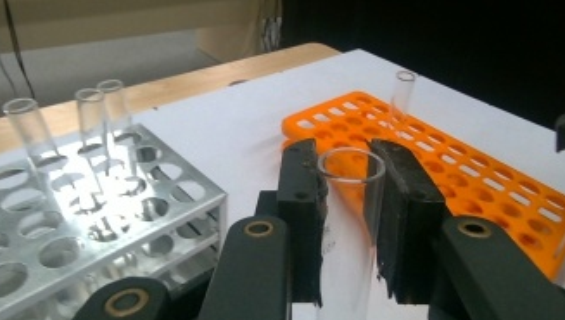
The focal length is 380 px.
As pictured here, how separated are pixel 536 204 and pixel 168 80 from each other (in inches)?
18.68

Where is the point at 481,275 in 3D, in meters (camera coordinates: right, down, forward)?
(0.032, 0.019, 0.058)

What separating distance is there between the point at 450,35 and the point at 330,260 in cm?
124.2

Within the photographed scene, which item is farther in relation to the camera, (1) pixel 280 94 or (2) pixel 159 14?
(2) pixel 159 14

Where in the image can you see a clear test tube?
[349,244]

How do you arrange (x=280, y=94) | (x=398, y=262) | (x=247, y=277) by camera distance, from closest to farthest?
(x=247, y=277)
(x=398, y=262)
(x=280, y=94)

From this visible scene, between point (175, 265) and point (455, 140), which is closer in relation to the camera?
point (175, 265)

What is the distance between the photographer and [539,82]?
0.98 meters

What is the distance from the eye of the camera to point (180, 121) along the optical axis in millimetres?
422

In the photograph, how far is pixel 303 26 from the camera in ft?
4.97

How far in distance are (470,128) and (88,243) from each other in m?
0.45

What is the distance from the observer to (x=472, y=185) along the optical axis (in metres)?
0.30

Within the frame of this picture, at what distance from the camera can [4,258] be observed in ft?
0.58

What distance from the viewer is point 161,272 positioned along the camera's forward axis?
0.717ft

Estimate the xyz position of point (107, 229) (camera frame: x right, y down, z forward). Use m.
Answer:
(-0.089, 0.035, 0.196)

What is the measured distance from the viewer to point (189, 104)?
45.4 cm

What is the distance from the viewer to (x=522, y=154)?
428 millimetres

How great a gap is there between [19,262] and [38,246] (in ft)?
0.03
